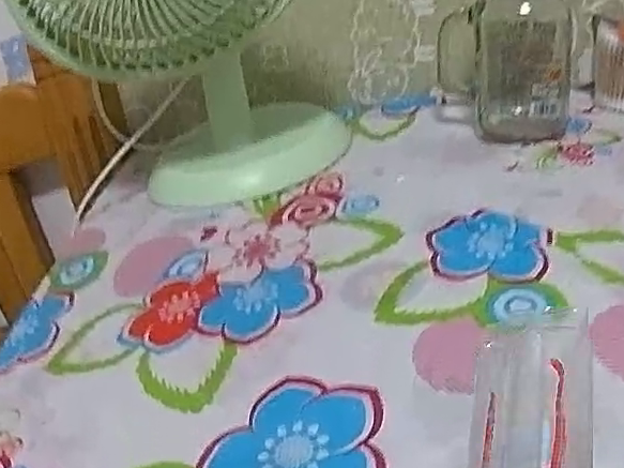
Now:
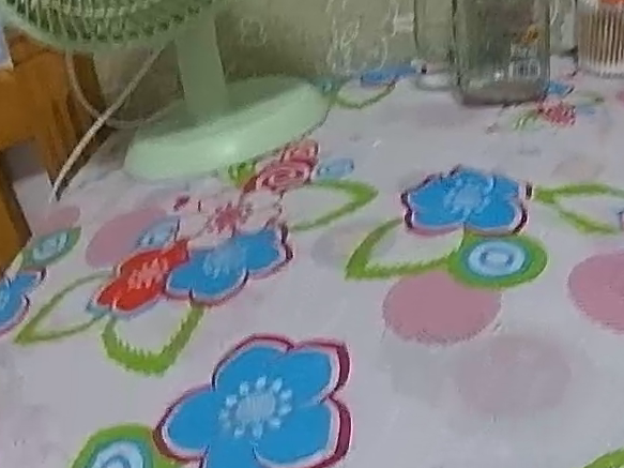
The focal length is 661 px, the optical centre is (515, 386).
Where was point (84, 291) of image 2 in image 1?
[114, 321]
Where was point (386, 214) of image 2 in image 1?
[413, 256]
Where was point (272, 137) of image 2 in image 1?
[297, 169]
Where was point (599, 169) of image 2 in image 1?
[618, 215]
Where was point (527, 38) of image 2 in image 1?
[547, 76]
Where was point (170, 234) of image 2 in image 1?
[199, 266]
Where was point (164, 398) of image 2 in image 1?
[202, 437]
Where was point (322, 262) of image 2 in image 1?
[352, 304]
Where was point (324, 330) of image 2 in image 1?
[357, 375]
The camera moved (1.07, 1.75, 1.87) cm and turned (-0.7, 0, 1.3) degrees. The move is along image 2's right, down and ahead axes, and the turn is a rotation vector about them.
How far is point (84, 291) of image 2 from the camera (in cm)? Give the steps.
Match in image 1: (114, 321)
Lens distortion: too large to triangulate
Depth ~ 32.1 cm
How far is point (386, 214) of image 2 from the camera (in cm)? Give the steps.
Match in image 1: (413, 256)
Lens distortion: too large to triangulate
Depth ~ 35.8 cm
